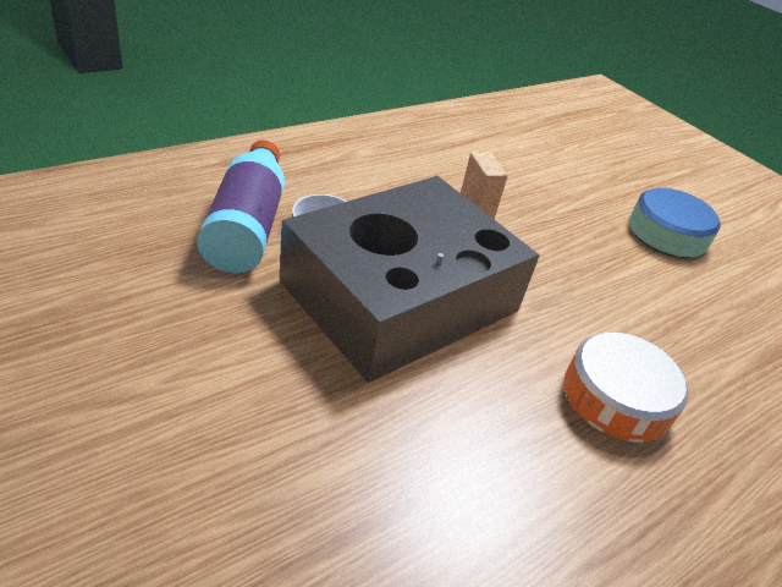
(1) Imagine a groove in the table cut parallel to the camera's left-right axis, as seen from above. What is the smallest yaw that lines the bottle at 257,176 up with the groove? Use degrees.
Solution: 88 degrees
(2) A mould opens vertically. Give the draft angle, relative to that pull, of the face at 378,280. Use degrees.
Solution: 89 degrees
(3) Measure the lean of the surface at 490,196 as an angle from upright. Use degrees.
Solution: 0 degrees
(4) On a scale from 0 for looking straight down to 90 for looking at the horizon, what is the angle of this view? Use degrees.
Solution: 49 degrees
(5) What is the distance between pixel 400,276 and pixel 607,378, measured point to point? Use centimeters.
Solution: 17 centimeters
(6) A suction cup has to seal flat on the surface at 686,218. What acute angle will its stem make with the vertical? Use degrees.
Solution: 0 degrees
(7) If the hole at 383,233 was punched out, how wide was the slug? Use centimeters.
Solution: 5 centimeters
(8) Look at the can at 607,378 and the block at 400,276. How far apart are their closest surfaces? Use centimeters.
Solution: 7 centimeters
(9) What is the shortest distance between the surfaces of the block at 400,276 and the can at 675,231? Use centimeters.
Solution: 20 centimeters
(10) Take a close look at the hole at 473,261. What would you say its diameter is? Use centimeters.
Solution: 3 centimeters
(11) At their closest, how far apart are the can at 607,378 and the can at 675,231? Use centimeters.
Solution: 18 centimeters
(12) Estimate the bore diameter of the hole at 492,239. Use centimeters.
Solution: 3 centimeters
